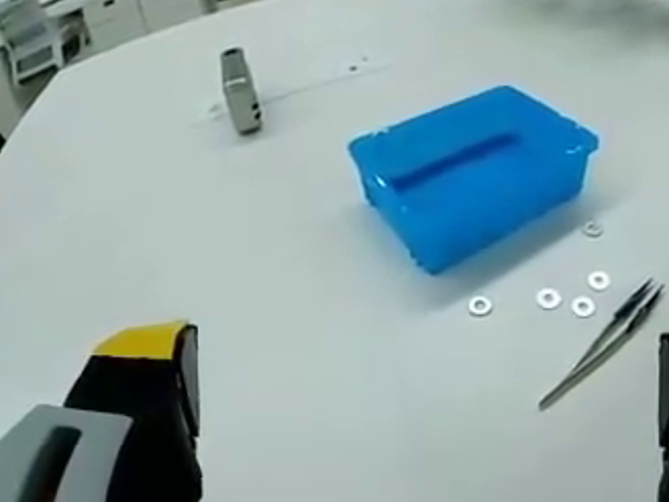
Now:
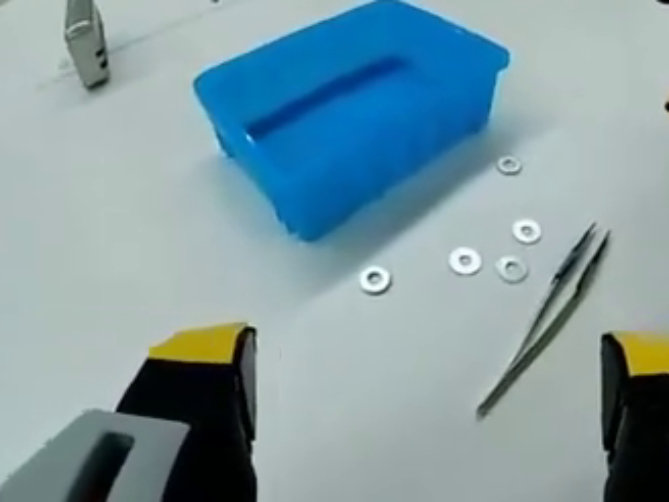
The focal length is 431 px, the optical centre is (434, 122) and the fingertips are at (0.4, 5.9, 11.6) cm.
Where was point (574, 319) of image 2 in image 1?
[623, 349]
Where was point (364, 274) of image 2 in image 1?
[472, 301]
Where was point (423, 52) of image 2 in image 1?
[531, 132]
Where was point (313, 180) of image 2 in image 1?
[440, 229]
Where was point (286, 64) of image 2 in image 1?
[424, 135]
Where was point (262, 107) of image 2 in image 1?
[402, 168]
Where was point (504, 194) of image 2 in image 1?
[586, 251]
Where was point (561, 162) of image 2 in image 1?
[635, 228]
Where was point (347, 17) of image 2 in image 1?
[473, 100]
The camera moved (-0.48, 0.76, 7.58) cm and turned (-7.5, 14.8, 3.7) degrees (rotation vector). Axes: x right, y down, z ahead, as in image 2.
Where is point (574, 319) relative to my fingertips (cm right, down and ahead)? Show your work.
In image 1: (623, 349)
Lens distortion: too large to triangulate
Estimated depth: about 18.8 cm
Right of the camera: about 6.8 cm
Down from the camera: about 9.7 cm
Offset = (right, down, depth) - fingertips = (6.8, 9.7, 18.8) - (0.4, 5.9, 11.6) = (6.4, 3.8, 7.2) cm
Between the fingers? no
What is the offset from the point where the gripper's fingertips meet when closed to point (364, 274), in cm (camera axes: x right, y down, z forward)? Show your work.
In image 1: (472, 301)
Lens distortion: too large to triangulate
Estimated depth: about 20.3 cm
Right of the camera: about -3.5 cm
Down from the camera: about 7.5 cm
Offset = (right, down, depth) - fingertips = (-3.5, 7.5, 20.3) - (0.4, 5.9, 11.6) = (-3.9, 1.6, 8.7) cm
Between the fingers? no
